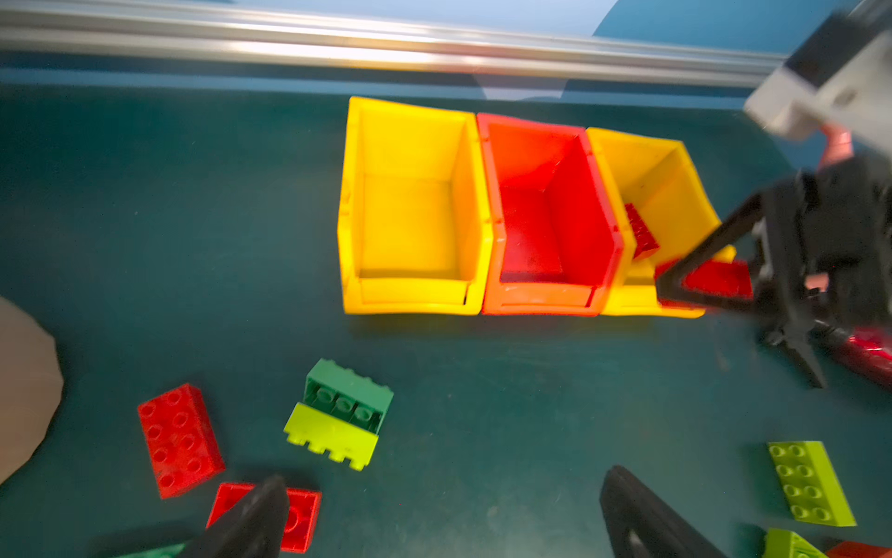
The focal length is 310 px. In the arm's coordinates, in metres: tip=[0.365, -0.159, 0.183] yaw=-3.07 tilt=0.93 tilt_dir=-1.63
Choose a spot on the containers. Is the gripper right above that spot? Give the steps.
Containers: pixel (540, 301)
Going straight down, the gripper lands at: (399, 466)
Error right in the image ~ 0.117 m
Error up in the image ~ 0.122 m
Image right, in the arm's axes = (cos(yaw), sin(yaw)) = (cos(-3.07), sin(-3.07)) = (-0.997, -0.072)
Image up, in the arm's axes = (-sin(yaw), cos(yaw)) = (0.072, -0.997)
Move = error right * image right + error up * image up = 0.117 * (-0.997, -0.072) + 0.122 * (0.072, -0.997) = (-0.108, -0.130) m
Goal = tip + move = (0.365, -0.159) + (-0.108, -0.130) = (0.257, -0.289) m
Distance to move = sqrt((-0.108)**2 + (-0.130)**2) = 0.169 m
Lined up (within 0.02 m)? 0.169 >= 0.02, so no
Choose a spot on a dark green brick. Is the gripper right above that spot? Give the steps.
Dark green brick: pixel (347, 391)
Going straight down, the gripper lands at: (399, 466)
Error right in the image ~ -0.043 m
Error up in the image ~ 0.046 m
Image right, in the arm's axes = (cos(yaw), sin(yaw)) = (cos(-3.07), sin(-3.07)) = (-0.997, -0.072)
Image up, in the arm's axes = (-sin(yaw), cos(yaw)) = (0.072, -0.997)
Move = error right * image right + error up * image up = -0.043 * (-0.997, -0.072) + 0.046 * (0.072, -0.997) = (0.046, -0.043) m
Goal = tip + move = (0.365, -0.159) + (0.046, -0.043) = (0.411, -0.202) m
Distance to move = sqrt(0.046**2 + (-0.043)**2) = 0.063 m
Lined up (within 0.02 m)? 0.063 >= 0.02, so no
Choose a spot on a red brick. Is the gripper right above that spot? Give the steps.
Red brick: pixel (178, 440)
Going straight down, the gripper lands at: (399, 466)
Error right in the image ~ -0.155 m
Error up in the image ~ 0.016 m
Image right, in the arm's axes = (cos(yaw), sin(yaw)) = (cos(-3.07), sin(-3.07)) = (-0.997, -0.072)
Image up, in the arm's axes = (-sin(yaw), cos(yaw)) = (0.072, -0.997)
Move = error right * image right + error up * image up = -0.155 * (-0.997, -0.072) + 0.016 * (0.072, -0.997) = (0.156, -0.005) m
Goal = tip + move = (0.365, -0.159) + (0.156, -0.005) = (0.521, -0.164) m
Distance to move = sqrt(0.156**2 + (-0.005)**2) = 0.156 m
Lined up (within 0.02 m)? 0.156 >= 0.02, so no
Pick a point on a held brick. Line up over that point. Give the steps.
Held brick: pixel (719, 280)
Going straight down, the gripper lands at: (399, 466)
Error right in the image ~ 0.189 m
Error up in the image ~ 0.099 m
Image right, in the arm's axes = (cos(yaw), sin(yaw)) = (cos(-3.07), sin(-3.07)) = (-0.997, -0.072)
Image up, in the arm's axes = (-sin(yaw), cos(yaw)) = (0.072, -0.997)
Move = error right * image right + error up * image up = 0.189 * (-0.997, -0.072) + 0.099 * (0.072, -0.997) = (-0.181, -0.112) m
Goal = tip + move = (0.365, -0.159) + (-0.181, -0.112) = (0.184, -0.271) m
Distance to move = sqrt((-0.181)**2 + (-0.112)**2) = 0.213 m
Lined up already (within 0.02 m)? 0.213 >= 0.02, so no
